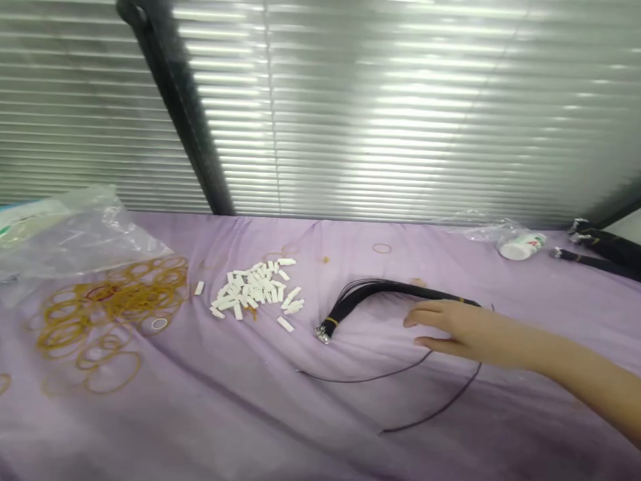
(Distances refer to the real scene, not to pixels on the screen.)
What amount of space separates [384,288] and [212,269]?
323 millimetres

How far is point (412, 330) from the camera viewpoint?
0.327 metres

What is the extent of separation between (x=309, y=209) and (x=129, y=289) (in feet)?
1.449

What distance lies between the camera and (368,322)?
1.112ft

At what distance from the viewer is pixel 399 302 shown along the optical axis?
14.51 inches

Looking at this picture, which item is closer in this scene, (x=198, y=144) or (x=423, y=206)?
(x=198, y=144)

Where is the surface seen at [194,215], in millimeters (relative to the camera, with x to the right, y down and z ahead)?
(-347, -91, 569)

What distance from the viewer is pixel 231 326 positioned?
0.316 m

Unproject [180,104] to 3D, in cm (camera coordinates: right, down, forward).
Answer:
(-24.8, -32.0, 36.4)

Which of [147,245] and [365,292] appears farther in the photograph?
[147,245]

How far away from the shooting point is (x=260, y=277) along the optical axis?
0.397 meters

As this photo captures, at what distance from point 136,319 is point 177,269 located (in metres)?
0.122

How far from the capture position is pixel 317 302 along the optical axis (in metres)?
0.362

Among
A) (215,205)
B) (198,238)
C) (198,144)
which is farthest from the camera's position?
(215,205)

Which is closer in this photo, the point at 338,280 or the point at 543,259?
the point at 338,280

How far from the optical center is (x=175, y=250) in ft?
1.466

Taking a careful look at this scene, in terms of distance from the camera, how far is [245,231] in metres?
0.521

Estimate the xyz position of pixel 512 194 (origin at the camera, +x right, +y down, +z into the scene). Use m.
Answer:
(0.487, -0.157, 0.544)

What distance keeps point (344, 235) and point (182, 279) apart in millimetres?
365

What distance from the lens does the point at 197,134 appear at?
0.412 metres

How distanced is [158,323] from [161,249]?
0.199m

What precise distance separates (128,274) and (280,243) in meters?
0.297

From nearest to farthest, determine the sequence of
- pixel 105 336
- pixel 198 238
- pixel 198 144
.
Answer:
pixel 105 336
pixel 198 144
pixel 198 238
